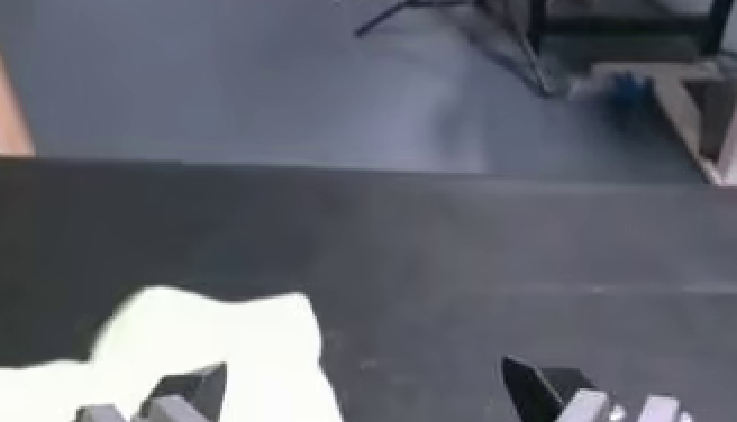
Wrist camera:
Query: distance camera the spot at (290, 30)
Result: ~227.1 cm.
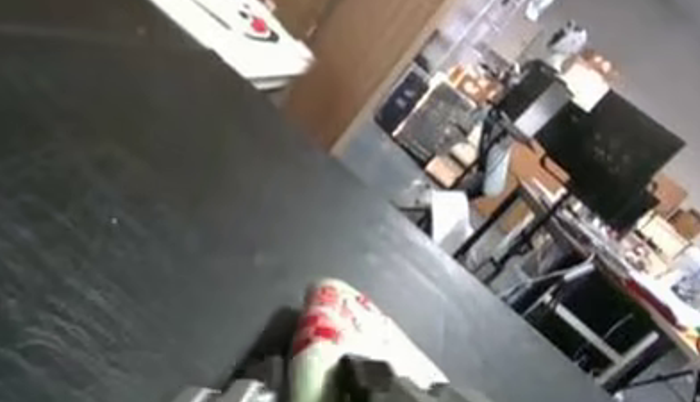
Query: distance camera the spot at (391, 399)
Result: ~20.6 cm.
